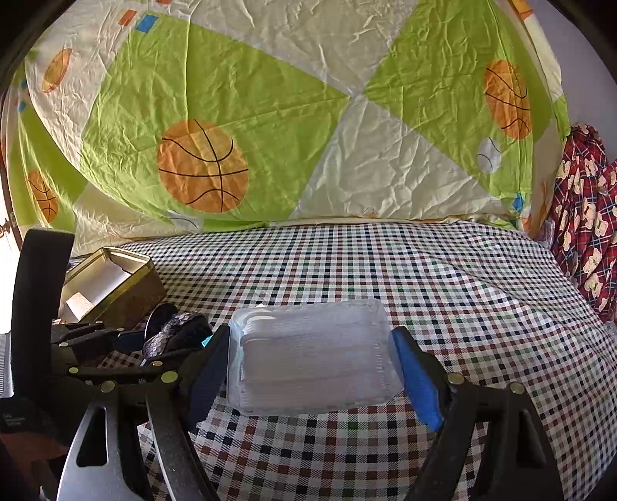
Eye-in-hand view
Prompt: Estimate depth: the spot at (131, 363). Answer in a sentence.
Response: The distance from the camera to the spot at (131, 363) comes out to 16.5 cm.

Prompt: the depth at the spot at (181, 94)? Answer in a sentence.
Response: The spot at (181, 94) has a depth from the camera of 26.2 cm.

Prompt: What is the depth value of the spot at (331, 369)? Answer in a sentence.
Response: From the lens, the spot at (331, 369) is about 9.5 cm away.

